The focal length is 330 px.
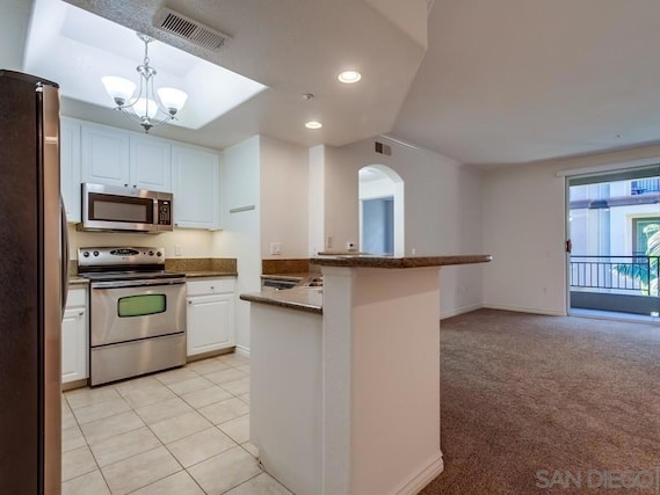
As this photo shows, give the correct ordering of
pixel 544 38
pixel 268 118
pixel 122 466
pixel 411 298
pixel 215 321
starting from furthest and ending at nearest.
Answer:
pixel 215 321 > pixel 268 118 > pixel 544 38 > pixel 122 466 > pixel 411 298

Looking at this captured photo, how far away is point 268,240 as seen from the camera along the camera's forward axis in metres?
3.60

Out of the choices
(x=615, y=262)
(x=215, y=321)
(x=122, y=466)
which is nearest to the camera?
(x=122, y=466)

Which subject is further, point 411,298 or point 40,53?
point 40,53

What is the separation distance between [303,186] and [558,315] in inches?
190

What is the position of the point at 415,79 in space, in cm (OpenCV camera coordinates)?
(77, -150, 295)

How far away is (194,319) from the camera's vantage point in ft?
11.6

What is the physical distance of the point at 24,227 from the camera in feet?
4.03

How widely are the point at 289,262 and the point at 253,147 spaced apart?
1303 mm

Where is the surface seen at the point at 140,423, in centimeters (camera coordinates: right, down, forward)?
(-127, 119, 230)

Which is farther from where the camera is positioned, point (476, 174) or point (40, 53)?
point (476, 174)

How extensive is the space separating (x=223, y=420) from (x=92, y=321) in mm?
1535

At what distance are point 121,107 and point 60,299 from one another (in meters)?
1.69

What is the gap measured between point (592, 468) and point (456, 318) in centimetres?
379

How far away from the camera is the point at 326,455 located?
1356 mm

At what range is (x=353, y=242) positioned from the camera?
422cm

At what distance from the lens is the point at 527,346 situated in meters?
3.82

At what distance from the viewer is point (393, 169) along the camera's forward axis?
4611mm

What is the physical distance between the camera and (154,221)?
11.5 ft

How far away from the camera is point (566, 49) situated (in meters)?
2.45

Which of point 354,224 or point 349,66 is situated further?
point 354,224

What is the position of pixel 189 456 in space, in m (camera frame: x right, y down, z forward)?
(-0.79, 1.18, 1.92)

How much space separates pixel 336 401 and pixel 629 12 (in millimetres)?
2919
